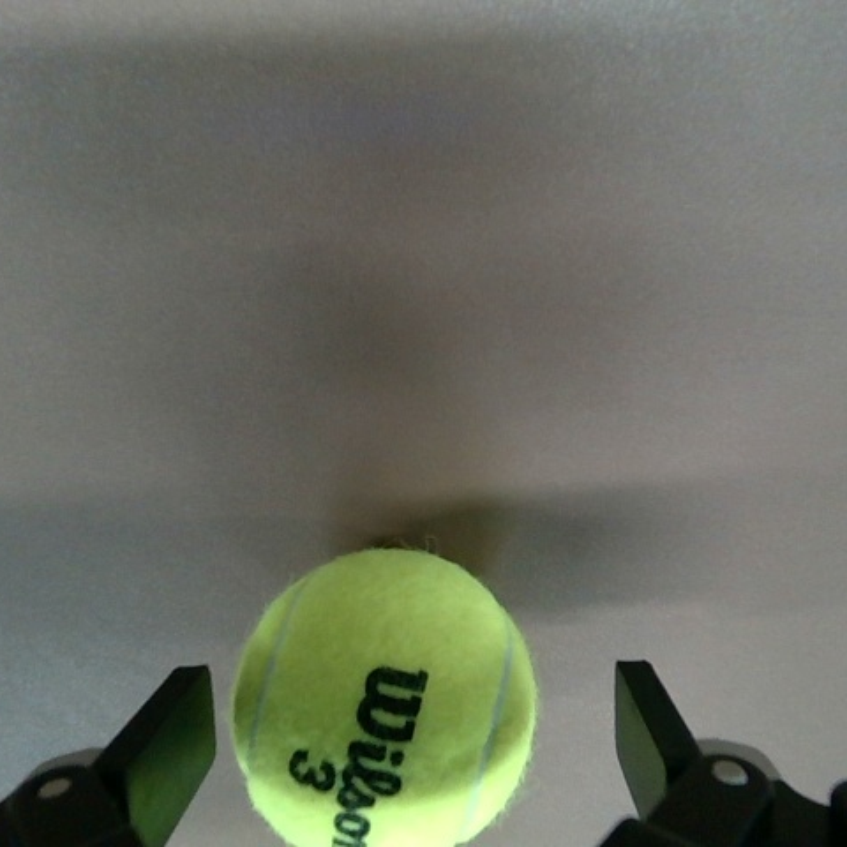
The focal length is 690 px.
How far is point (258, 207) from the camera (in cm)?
13.7
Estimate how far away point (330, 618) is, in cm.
13.4
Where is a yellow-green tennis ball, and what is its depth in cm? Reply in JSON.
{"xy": [387, 701], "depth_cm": 12.6}
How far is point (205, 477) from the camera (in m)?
0.168
